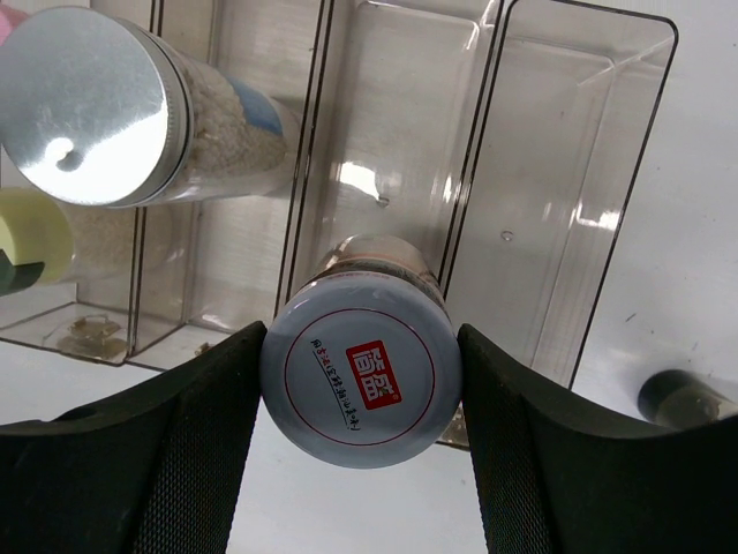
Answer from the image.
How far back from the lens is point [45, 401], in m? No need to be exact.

That's 0.33 m.

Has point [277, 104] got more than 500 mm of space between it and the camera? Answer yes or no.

no

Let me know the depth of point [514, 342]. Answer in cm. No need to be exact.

Somewhere near 30 cm.

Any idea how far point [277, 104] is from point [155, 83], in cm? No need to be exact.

13 cm

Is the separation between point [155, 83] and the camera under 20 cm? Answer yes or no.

yes

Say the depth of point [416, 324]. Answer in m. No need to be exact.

0.12 m from the camera.

